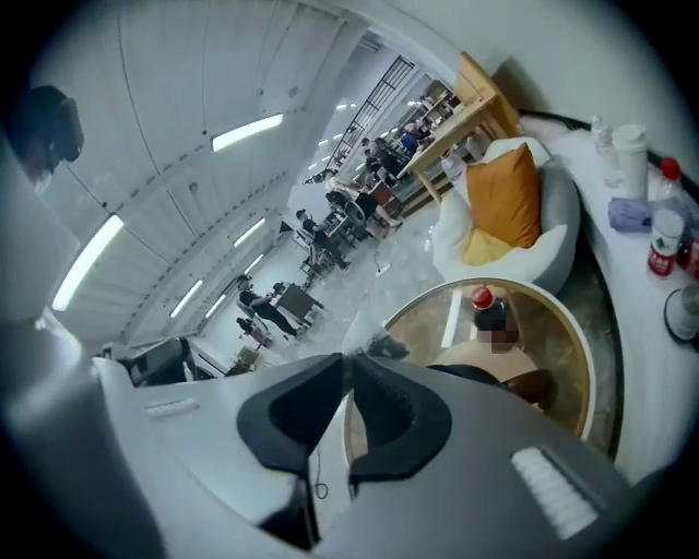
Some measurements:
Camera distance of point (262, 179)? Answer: Around 3386mm
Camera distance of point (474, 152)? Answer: Around 1337mm
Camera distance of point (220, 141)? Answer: Around 1328mm
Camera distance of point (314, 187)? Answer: Around 4141mm
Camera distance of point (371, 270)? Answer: Around 2426mm
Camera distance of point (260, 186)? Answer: Around 3517mm
